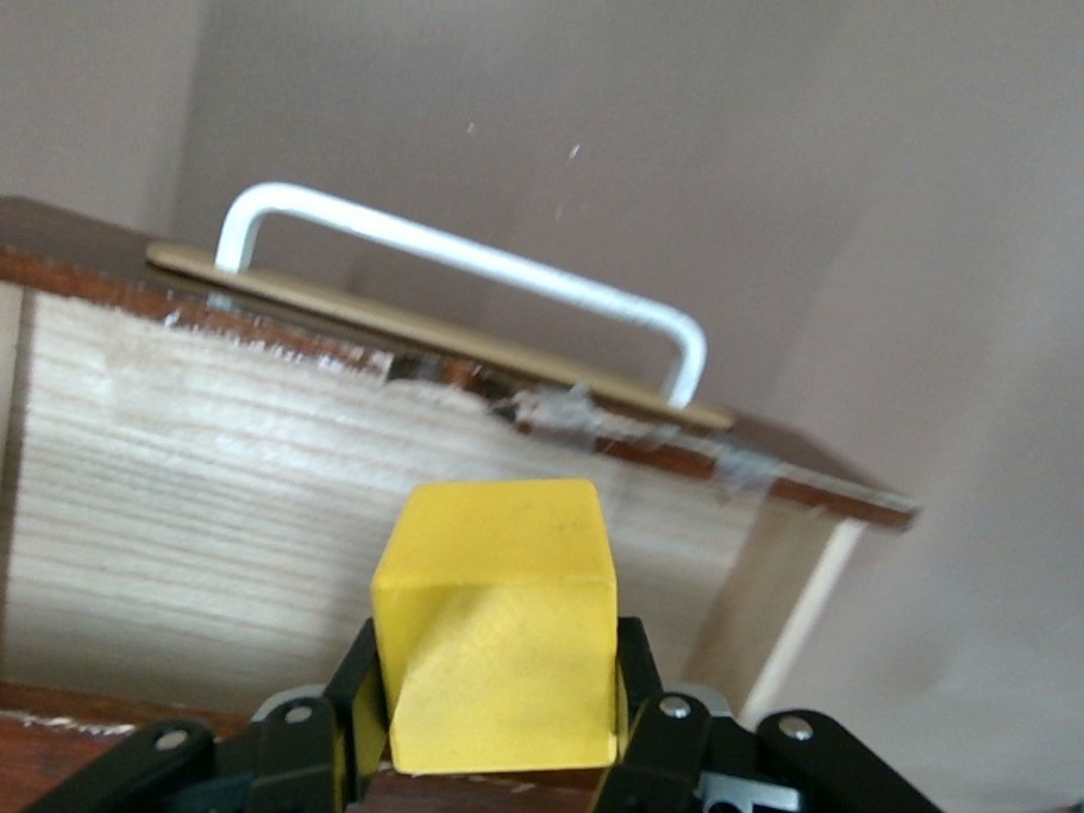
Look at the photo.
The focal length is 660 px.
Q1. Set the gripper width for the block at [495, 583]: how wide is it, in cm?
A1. 5.0 cm

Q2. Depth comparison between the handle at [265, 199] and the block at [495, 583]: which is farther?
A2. I'd go with the handle.

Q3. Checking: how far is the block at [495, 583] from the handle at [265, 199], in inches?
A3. Roughly 5.3 in in a straight line.

